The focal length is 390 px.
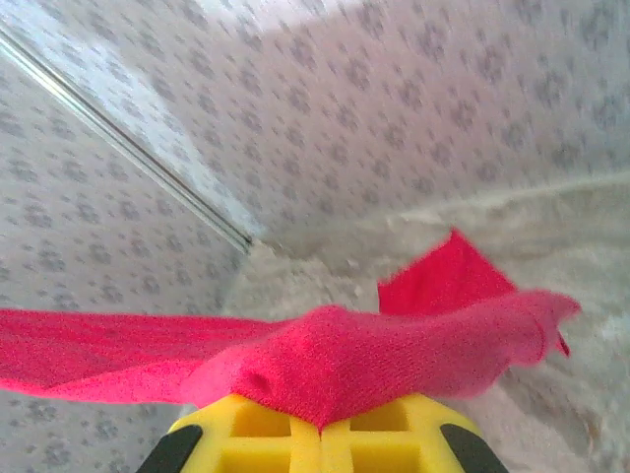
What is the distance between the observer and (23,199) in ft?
2.270

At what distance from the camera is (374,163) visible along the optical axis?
718 mm

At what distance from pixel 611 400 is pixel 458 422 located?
19.32 inches

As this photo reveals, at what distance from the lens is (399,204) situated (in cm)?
79.6

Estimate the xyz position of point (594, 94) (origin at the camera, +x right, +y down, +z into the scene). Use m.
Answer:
(0.369, -0.190, 0.505)

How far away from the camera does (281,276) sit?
874mm

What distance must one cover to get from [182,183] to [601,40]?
830 millimetres

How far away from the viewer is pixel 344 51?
0.552 meters

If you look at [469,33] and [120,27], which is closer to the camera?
[469,33]

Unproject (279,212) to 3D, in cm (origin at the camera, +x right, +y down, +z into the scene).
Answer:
(-9.1, -6.0, 94.2)

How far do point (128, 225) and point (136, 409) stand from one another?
1.287ft

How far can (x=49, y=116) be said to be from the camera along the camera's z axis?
0.743 metres

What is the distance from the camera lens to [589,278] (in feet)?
1.656

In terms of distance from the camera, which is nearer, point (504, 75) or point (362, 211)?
point (504, 75)

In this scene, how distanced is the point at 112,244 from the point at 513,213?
777mm

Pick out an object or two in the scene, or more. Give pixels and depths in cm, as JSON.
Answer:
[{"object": "red shirt", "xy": [394, 360], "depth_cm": 8.3}]

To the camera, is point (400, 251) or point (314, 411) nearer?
point (314, 411)

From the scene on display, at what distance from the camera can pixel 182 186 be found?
36.93 inches
